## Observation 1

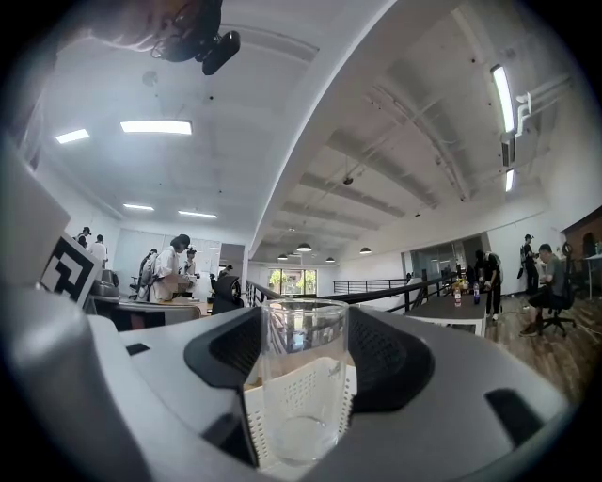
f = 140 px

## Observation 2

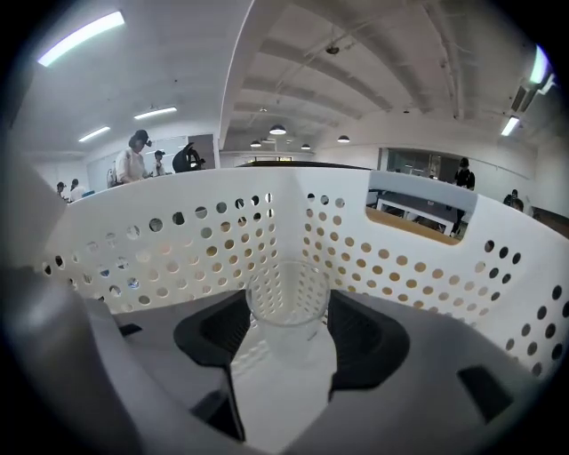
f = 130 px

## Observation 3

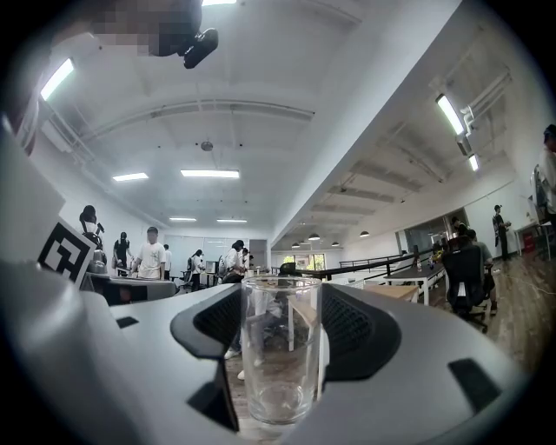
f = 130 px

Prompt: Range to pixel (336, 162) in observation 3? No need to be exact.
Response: 1.4 metres.

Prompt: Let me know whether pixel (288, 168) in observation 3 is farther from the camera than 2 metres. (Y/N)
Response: Y.

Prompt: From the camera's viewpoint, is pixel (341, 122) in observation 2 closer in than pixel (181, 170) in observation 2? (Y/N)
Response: N.

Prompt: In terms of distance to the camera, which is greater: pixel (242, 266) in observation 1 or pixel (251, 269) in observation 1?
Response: Pixel (251, 269) in observation 1.

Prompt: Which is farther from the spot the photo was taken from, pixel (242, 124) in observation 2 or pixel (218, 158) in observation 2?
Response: Pixel (242, 124) in observation 2.

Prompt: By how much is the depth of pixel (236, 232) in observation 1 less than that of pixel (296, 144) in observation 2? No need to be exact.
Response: 2.5 metres.

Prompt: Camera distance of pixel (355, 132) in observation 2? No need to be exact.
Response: 5.4 metres.

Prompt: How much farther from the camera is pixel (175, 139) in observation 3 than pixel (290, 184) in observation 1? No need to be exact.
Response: 0.8 metres.

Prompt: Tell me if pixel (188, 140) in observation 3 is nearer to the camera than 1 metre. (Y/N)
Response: N.

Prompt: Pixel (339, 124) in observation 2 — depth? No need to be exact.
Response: 5.9 metres.

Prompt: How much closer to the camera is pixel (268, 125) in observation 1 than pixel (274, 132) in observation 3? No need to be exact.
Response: 0.3 metres.

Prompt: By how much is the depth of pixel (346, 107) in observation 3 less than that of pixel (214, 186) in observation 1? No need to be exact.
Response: 2.8 metres.

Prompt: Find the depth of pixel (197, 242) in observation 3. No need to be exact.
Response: 5.7 metres.

